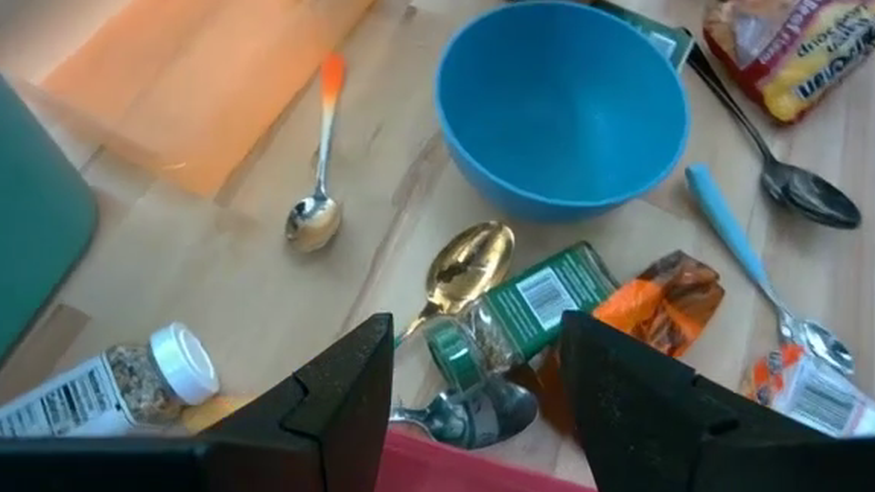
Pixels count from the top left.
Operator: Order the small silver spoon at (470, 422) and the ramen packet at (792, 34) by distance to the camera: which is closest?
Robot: The small silver spoon.
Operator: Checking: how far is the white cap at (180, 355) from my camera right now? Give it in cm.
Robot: 24.8 centimetres.
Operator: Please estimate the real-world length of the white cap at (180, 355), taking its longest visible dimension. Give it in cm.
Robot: 4.4 centimetres.
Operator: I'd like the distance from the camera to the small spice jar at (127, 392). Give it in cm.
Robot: 23.9 centimetres.
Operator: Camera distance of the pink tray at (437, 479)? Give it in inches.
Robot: 10.5 inches.
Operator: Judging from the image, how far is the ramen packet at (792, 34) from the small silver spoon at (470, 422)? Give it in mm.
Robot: 350 millimetres.
